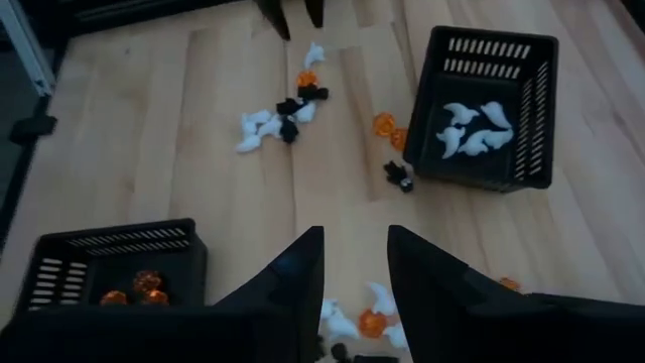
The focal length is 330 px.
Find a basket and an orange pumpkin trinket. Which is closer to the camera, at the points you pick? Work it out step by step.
Basket: at (487, 66), depth: about 34.1 cm
Orange pumpkin trinket: at (373, 322), depth: about 26.8 cm
Depths: 26.8 < 34.1
Closer: orange pumpkin trinket
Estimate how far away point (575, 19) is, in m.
0.37
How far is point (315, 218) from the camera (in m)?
0.32
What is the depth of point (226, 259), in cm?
31.6
